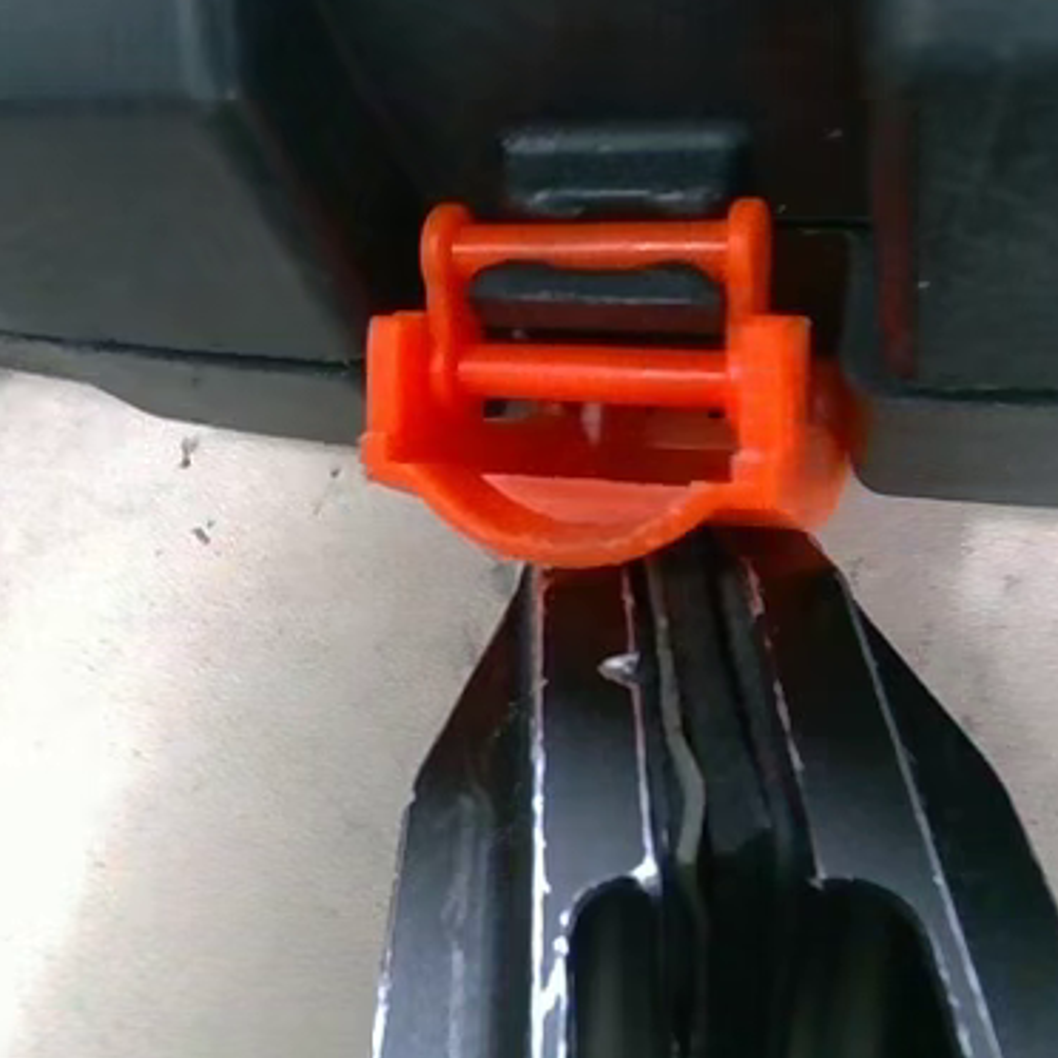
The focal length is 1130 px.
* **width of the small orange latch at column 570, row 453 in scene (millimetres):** 21
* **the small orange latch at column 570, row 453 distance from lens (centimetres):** 7
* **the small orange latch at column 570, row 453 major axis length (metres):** 0.03
